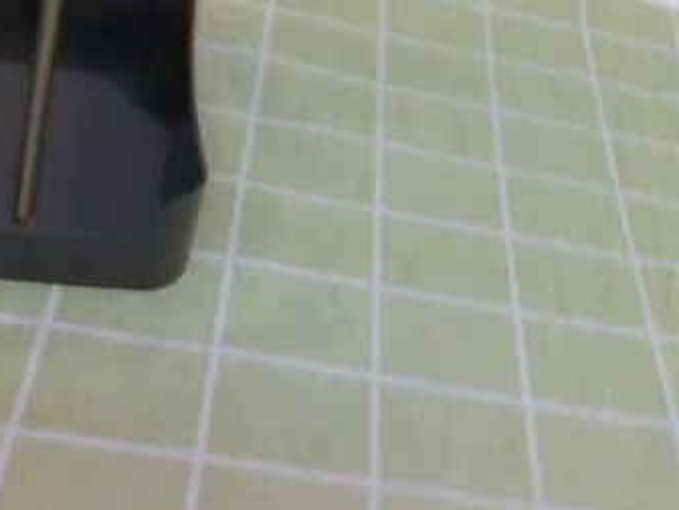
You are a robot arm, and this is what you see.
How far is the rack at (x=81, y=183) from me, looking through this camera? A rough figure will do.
0.40 m.
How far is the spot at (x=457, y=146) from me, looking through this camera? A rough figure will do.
0.47 m.
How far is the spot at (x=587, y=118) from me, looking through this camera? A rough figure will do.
0.50 m.
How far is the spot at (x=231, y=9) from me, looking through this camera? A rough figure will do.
0.50 m.
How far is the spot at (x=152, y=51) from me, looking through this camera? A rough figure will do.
0.45 m.
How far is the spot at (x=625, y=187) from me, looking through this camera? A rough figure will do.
0.48 m.
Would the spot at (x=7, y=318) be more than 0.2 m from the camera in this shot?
Yep.
